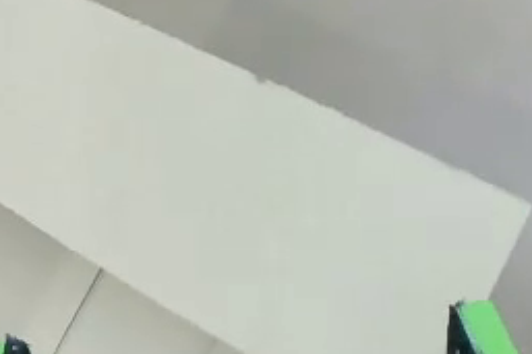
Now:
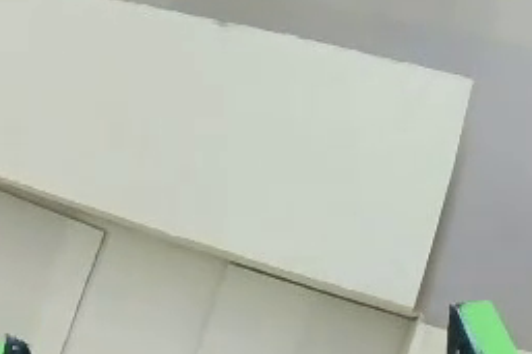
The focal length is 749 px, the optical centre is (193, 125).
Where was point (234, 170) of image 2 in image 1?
[244, 252]
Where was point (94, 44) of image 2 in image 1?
[115, 73]
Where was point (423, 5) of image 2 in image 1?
[496, 71]
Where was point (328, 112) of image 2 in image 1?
[359, 209]
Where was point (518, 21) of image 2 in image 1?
out of view
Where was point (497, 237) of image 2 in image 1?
[522, 347]
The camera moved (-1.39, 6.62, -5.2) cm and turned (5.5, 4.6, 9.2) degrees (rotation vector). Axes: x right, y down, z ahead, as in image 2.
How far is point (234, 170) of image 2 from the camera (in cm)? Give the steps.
In image 1: (244, 252)
Lens distortion: small
Corrected for the turn = (244, 252) rotated by (-5.5, -4.6, -9.2) degrees = (210, 321)
Parallax in y = 321 - 170 = 151 px
Pixels from centre = 321 - 125 = 196 px
Depth = (focal length * move down - pixels from centre * move ahead) / parallax = (749 * 6.62 - 196 * (-5.2)) / 151 = (4958.38 - (-1019.2)) / 151 = 5977.58 / 151 = 39.6 cm
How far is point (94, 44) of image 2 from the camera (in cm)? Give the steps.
In image 1: (115, 73)
Lens distortion: small
Corrected for the turn = (115, 73) rotated by (-5.5, -4.6, -9.2) degrees = (52, 163)
Parallax in y = 163 - 44 = 119 px
Pixels from centre = 163 - 125 = 38 px
Depth = (focal length * move down - pixels from centre * move ahead) / parallax = (749 * 6.62 - 38 * (-5.2)) / 119 = (4958.38 - (-197.6)) / 119 = 5155.98 / 119 = 43.3 cm
